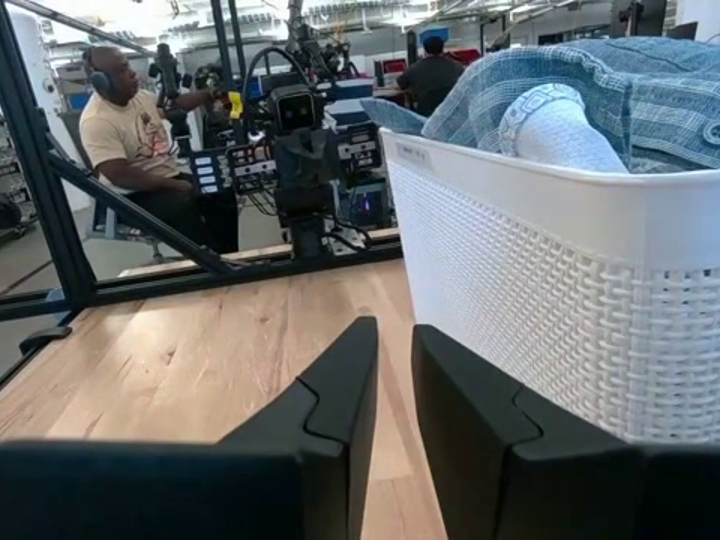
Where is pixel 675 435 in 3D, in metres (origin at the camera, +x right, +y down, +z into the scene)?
(0.101, 0.053, 0.158)

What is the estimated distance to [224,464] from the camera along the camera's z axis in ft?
0.109

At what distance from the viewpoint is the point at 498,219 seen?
21.8cm

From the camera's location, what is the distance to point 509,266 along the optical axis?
0.223 meters

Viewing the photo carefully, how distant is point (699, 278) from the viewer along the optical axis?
13.4 centimetres

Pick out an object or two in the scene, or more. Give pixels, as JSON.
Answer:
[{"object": "seated person", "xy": [128, 126]}]

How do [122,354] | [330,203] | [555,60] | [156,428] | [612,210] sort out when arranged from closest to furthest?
[612,210] < [555,60] < [156,428] < [122,354] < [330,203]

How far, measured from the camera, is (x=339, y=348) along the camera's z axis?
0.291 ft

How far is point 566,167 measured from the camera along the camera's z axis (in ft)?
0.501

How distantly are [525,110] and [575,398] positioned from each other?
111 mm

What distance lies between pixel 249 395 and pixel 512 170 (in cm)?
33.8

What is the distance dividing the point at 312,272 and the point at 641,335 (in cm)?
62.9

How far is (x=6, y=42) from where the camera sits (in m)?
0.626

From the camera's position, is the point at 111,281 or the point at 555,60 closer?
the point at 555,60

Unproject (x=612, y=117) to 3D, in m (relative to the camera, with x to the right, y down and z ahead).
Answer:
(0.089, -0.054, 0.172)

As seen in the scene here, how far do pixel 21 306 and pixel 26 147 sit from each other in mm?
257

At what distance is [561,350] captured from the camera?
191 mm
